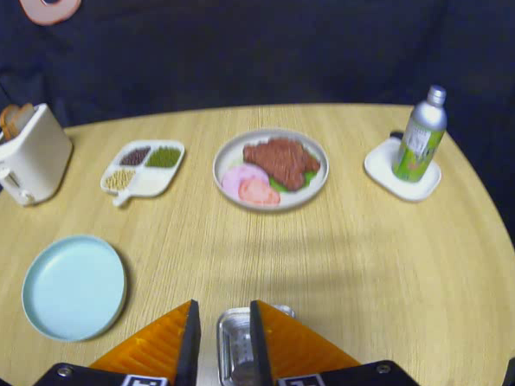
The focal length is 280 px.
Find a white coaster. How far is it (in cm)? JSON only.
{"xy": [388, 171], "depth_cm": 45.3}
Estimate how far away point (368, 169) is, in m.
0.459
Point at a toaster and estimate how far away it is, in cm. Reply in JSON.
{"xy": [28, 155], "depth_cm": 47.7}
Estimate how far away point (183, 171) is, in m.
0.548
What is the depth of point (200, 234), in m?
0.432
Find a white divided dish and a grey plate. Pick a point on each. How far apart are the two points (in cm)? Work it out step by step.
White divided dish: pixel (143, 169), depth ≈ 55.3 cm
Grey plate: pixel (271, 169), depth ≈ 47.5 cm
Offset in the image plane ≈ 24.4 cm
Depth offset = 55.3 − 47.5 = 7.8 cm
Distance = √(offset in the image plane² + depth offset²) = √(24.4² + 7.8²) = 25.6 cm
